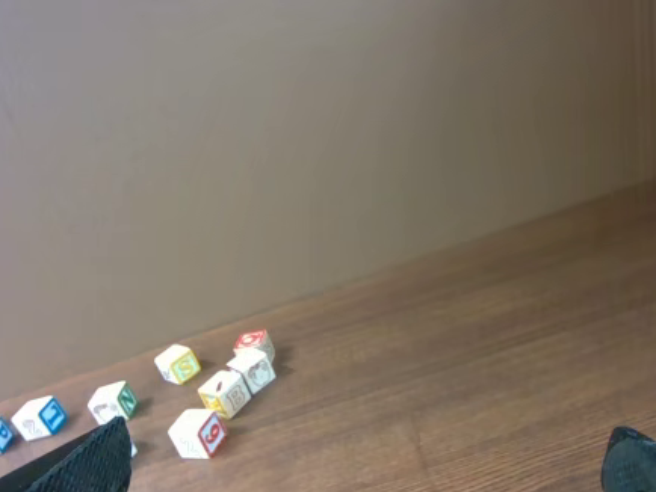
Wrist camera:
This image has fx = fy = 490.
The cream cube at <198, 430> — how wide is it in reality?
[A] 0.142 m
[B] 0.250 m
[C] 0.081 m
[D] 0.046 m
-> D
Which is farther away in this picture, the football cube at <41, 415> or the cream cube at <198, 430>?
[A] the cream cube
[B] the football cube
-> B
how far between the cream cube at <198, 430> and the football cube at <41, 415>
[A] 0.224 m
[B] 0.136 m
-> A
